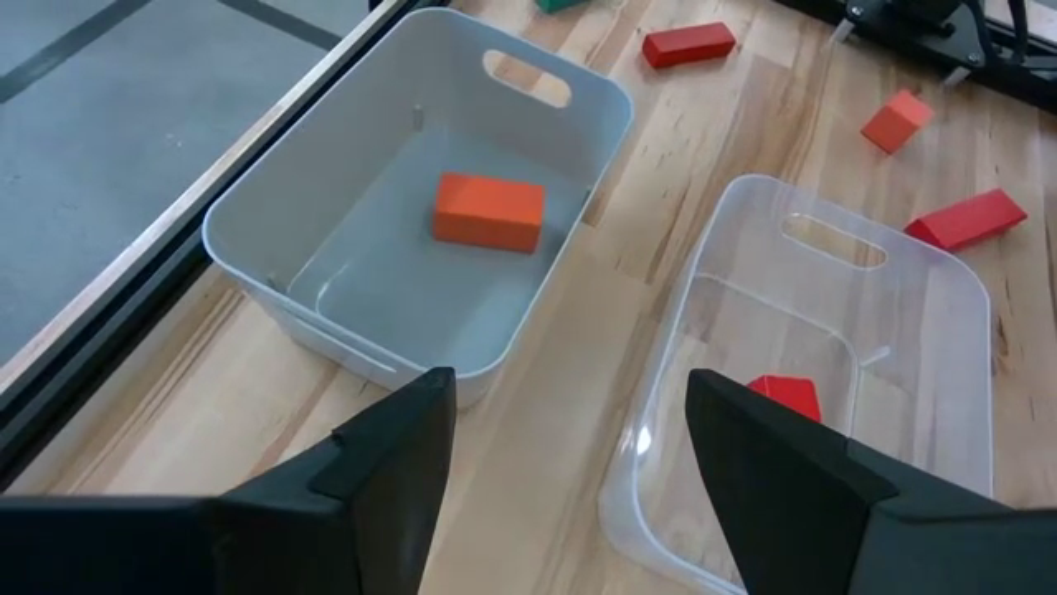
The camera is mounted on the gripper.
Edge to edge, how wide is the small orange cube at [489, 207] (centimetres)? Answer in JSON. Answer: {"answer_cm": 4}
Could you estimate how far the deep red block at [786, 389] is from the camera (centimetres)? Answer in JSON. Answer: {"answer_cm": 28}
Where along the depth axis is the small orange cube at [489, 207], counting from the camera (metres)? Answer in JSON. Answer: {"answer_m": 0.30}
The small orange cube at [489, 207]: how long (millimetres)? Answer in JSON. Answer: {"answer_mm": 61}
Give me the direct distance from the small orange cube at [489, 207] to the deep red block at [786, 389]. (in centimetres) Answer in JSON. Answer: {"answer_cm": 19}
